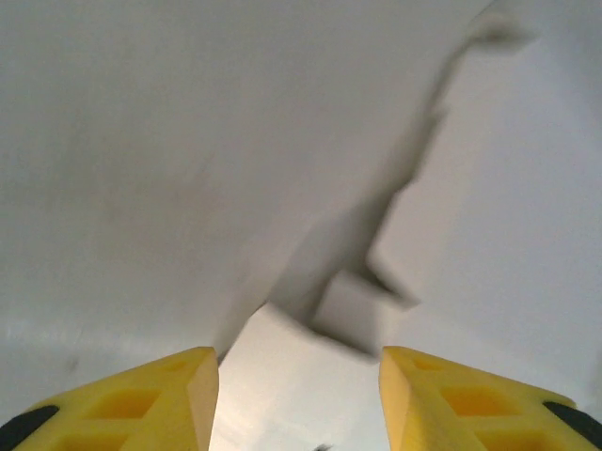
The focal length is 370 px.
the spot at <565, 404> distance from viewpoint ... 0.06 m.
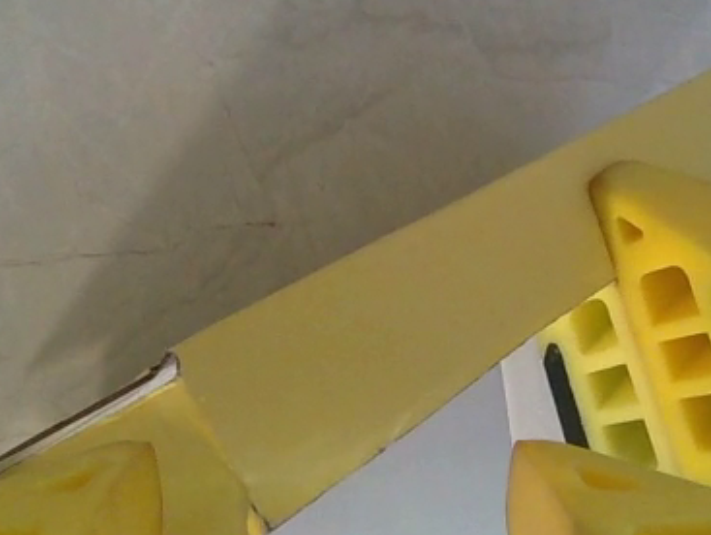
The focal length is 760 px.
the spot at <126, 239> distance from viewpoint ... 0.23 m.
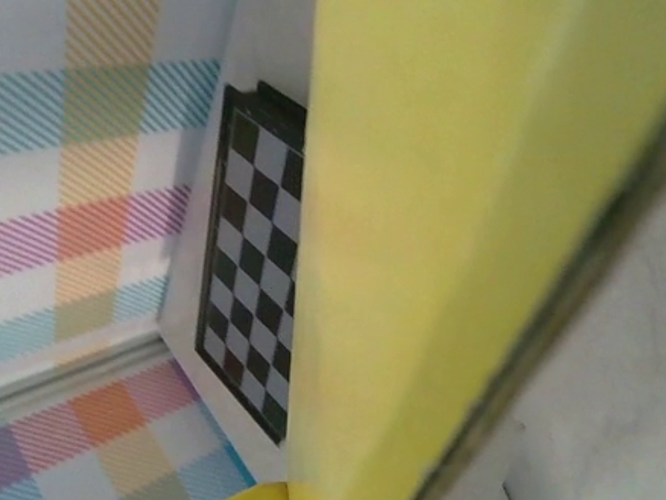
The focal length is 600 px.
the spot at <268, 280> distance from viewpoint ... 0.60 m.
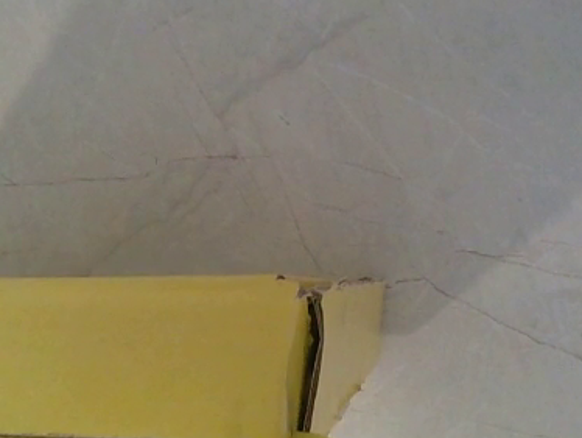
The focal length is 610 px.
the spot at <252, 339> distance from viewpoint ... 0.10 m.
